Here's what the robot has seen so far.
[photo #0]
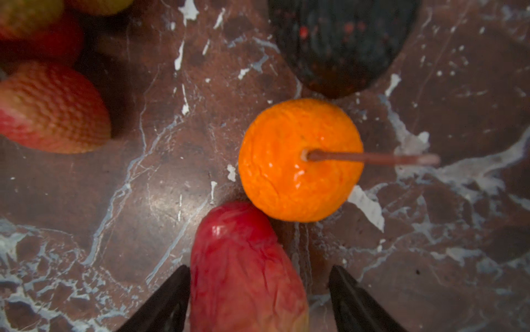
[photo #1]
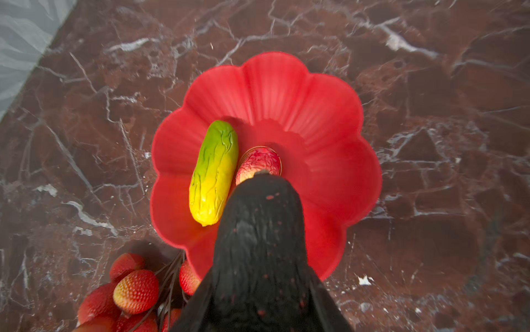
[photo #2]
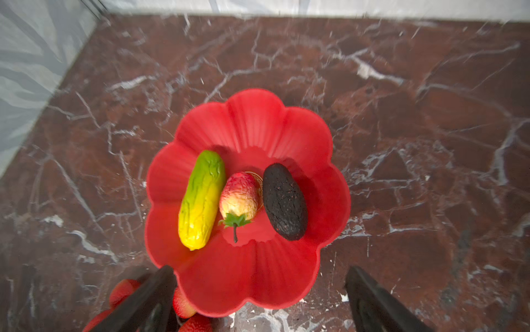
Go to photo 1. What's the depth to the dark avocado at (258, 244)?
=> From the lens, the dark avocado at (258, 244) is about 72 mm away.
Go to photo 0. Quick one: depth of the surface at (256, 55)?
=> The distance from the camera to the surface at (256, 55) is 96 mm.
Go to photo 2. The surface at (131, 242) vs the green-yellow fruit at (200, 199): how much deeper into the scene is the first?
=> Along the optical axis, the surface at (131, 242) is offset behind the green-yellow fruit at (200, 199) by 57 mm.
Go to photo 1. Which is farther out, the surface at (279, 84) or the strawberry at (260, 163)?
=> For the surface at (279, 84) versus the strawberry at (260, 163), the deeper object is the surface at (279, 84).
